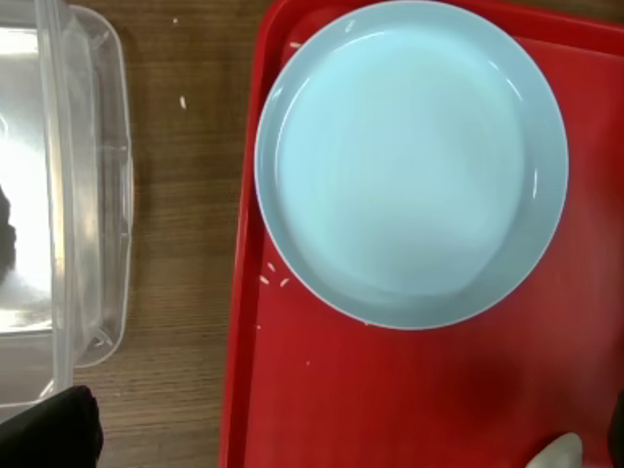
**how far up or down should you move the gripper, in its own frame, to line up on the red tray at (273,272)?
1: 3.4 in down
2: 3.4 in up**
1

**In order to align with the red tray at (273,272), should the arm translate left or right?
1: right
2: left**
2

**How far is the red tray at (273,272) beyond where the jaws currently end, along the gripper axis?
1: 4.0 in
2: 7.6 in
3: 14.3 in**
2

